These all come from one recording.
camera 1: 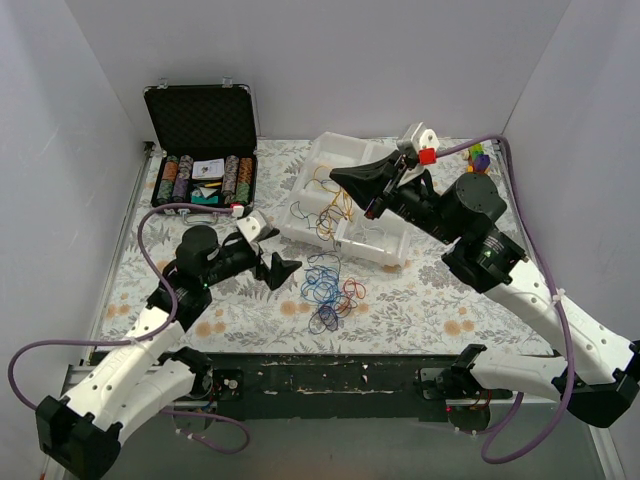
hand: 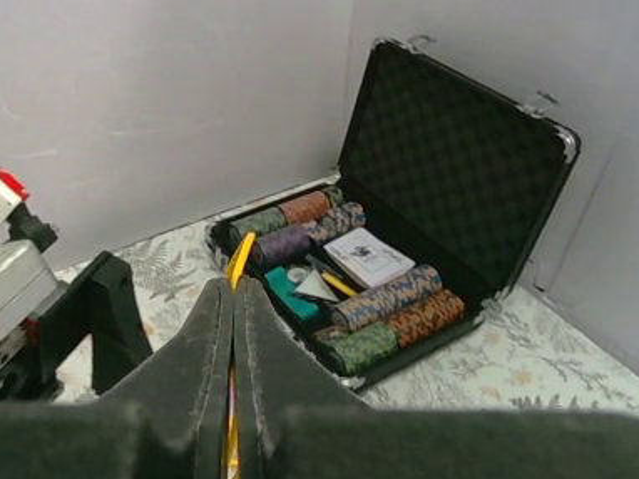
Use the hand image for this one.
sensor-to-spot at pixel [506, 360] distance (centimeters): 75.2
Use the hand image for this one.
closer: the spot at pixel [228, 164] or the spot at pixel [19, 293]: spot at pixel [19, 293]
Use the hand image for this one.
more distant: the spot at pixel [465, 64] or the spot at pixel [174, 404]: spot at pixel [465, 64]
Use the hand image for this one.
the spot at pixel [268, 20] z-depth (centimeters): 85.7
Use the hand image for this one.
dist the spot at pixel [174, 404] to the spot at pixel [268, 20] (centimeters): 84.0
